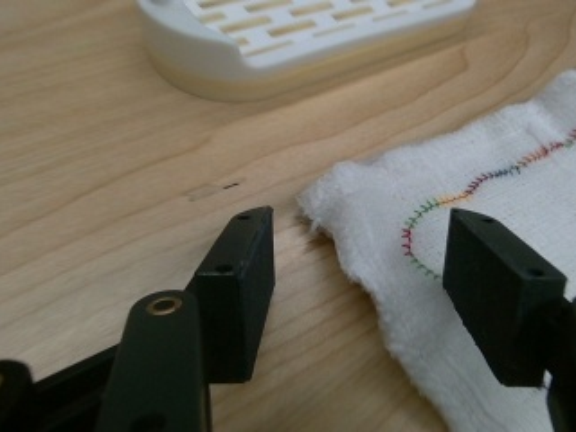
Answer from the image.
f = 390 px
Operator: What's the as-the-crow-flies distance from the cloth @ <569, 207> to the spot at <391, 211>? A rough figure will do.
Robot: 7 centimetres.
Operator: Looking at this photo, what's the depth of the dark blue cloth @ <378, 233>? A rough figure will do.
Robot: No dark blue cloth in view, so I can't say.
